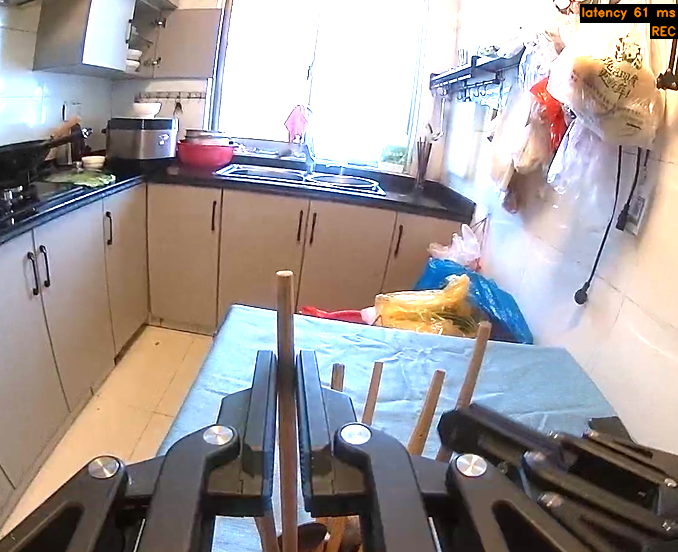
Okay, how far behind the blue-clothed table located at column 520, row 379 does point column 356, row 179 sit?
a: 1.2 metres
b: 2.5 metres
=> a: 1.2 metres
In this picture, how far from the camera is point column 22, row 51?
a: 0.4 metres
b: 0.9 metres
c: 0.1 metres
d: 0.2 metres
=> b: 0.9 metres
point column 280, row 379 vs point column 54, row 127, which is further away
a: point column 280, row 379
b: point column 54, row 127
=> b: point column 54, row 127
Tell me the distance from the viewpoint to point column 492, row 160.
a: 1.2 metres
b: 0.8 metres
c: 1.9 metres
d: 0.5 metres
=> a: 1.2 metres
